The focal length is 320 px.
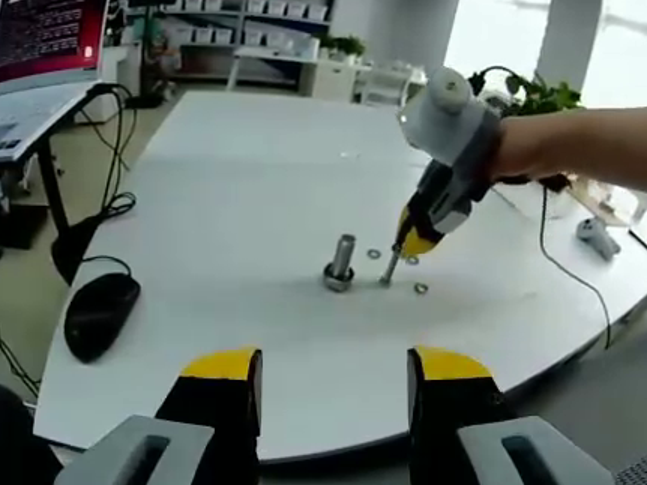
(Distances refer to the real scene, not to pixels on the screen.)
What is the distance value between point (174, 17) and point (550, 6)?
469.8 cm

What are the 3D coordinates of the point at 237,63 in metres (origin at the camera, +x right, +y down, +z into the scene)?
(-0.847, -1.721, 2.669)

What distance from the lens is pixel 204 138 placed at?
0.670 m

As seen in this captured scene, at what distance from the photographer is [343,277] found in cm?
36.9

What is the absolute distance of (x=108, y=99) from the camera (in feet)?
8.591

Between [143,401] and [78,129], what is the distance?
364.7 centimetres

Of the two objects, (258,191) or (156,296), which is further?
(258,191)

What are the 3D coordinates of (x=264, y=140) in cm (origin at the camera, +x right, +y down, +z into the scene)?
(-13.8, -23.6, 70.7)

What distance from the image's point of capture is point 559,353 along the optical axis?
1.060ft

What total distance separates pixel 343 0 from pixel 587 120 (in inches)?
193.05

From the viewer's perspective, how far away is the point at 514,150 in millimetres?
235

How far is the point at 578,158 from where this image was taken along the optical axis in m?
0.203

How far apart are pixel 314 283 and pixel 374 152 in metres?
0.492

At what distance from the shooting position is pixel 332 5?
12.149 feet

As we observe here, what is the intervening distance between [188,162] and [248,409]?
57.9cm

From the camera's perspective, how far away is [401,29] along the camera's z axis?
13.331 ft

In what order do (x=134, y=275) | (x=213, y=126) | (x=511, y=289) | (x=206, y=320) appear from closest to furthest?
1. (x=206, y=320)
2. (x=134, y=275)
3. (x=511, y=289)
4. (x=213, y=126)

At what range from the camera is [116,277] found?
298mm

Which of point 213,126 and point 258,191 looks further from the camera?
point 213,126

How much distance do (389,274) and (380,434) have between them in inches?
7.84

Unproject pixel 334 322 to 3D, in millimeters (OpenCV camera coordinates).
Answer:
(11, 86, 336)

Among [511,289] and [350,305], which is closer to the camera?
[350,305]

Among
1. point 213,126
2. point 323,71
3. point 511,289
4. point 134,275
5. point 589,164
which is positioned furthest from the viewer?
point 323,71
